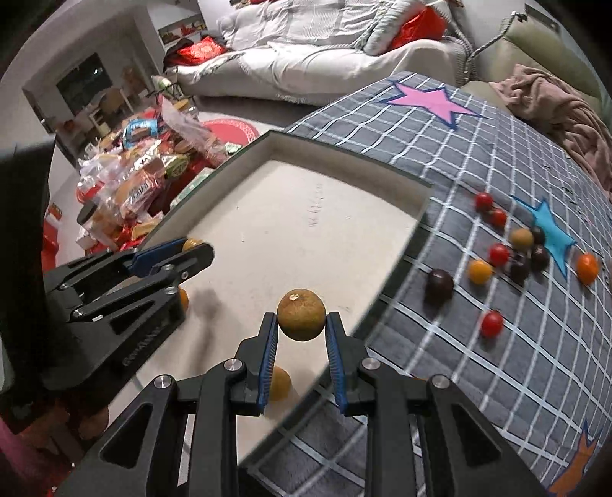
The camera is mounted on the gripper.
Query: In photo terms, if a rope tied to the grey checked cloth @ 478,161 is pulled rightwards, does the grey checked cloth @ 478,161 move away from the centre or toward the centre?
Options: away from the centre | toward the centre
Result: away from the centre
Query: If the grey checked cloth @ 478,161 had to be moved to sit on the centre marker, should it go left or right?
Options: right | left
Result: left
